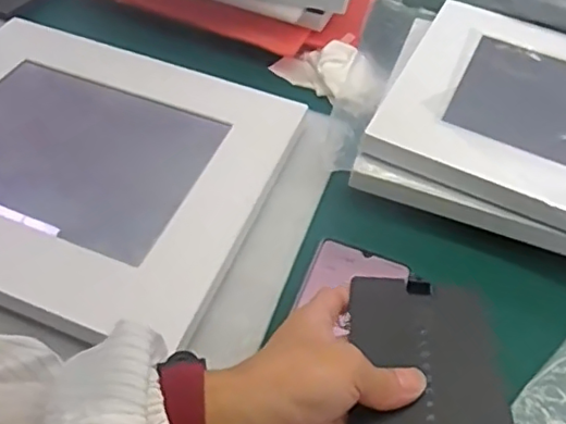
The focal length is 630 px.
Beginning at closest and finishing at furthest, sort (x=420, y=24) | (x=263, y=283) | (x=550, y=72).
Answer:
(x=263, y=283) < (x=550, y=72) < (x=420, y=24)

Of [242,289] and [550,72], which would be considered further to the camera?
[550,72]

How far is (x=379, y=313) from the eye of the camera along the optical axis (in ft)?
1.260

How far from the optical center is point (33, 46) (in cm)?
55.8

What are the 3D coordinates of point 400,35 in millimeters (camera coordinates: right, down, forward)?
(120, -182, 628)

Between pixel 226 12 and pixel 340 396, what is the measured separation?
1.408 ft

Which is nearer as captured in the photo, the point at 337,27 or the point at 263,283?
the point at 263,283

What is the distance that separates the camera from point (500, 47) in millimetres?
585

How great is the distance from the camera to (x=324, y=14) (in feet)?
2.014

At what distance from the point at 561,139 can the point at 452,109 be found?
91mm

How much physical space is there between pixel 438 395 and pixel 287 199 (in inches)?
7.93

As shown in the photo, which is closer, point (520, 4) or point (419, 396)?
point (419, 396)

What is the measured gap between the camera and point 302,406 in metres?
0.297

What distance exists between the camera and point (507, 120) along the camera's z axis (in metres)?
0.518

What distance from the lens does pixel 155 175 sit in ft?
1.557

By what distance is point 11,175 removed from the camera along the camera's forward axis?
48.0cm

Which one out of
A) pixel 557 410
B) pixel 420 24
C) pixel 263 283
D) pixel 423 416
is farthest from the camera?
pixel 420 24

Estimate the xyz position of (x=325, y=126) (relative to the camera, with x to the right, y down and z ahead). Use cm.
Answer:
(3.7, -7.4, 53.0)

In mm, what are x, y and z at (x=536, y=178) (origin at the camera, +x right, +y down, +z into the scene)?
(192, -26, 479)

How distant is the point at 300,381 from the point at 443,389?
9.7 cm

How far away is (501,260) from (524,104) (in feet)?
0.473

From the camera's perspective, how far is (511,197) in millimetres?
475

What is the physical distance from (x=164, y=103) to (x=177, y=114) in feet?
0.053
